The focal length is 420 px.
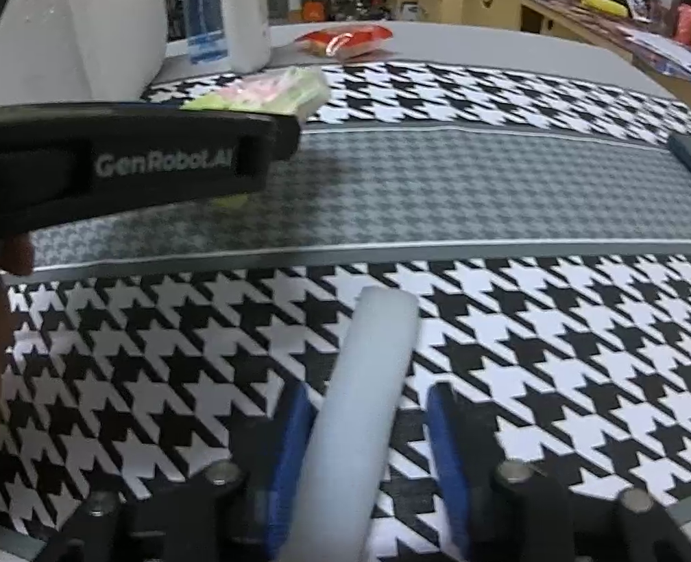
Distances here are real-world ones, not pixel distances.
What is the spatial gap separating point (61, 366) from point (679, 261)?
294mm

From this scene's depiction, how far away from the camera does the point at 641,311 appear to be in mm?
149

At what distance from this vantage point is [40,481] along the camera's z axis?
4.21 inches

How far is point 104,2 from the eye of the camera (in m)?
0.221

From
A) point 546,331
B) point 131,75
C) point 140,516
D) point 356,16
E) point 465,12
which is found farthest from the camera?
point 356,16

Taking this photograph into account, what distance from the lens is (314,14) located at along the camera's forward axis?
9.183 feet

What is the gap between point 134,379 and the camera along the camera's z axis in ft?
0.448

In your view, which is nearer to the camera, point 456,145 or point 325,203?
point 325,203

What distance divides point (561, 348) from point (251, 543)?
0.126 meters

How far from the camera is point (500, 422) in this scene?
123 mm

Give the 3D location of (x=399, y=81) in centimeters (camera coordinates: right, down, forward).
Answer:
(4.1, -15.8, 30.5)

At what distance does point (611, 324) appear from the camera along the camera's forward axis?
14.6 cm

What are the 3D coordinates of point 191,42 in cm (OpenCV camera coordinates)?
(-15.6, -23.7, 35.0)

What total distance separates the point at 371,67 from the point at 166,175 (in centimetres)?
30.3

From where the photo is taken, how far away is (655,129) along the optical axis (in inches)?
10.87

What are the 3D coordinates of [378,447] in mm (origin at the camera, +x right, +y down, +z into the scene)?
(9, 47, 113)

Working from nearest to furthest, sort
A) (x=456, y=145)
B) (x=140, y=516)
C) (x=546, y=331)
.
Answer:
1. (x=140, y=516)
2. (x=546, y=331)
3. (x=456, y=145)

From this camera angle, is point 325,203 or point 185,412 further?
point 325,203

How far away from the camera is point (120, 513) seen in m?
0.065

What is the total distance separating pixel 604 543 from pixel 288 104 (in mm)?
180

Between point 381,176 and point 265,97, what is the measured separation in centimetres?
7.4

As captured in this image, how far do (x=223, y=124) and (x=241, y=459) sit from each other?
7.2 cm

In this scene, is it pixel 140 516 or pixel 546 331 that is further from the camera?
pixel 546 331
